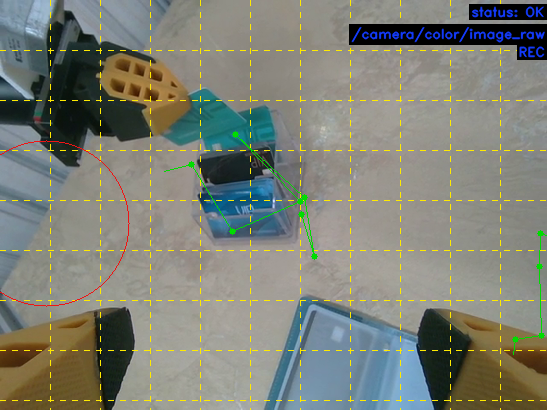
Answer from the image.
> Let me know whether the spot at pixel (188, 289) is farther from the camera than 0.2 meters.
yep
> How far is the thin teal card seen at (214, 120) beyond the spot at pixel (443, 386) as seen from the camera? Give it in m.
0.210 meters
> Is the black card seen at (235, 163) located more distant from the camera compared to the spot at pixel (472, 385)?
yep
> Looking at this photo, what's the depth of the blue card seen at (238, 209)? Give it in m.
0.342 meters
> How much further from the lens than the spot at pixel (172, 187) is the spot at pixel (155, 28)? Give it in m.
0.306 meters
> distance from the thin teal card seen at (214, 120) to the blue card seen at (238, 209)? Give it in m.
0.095 meters
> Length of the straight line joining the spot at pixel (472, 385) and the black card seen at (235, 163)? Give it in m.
0.294 meters
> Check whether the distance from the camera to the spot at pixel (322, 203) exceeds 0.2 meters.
yep
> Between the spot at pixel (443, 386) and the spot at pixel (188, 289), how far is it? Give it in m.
0.331 meters
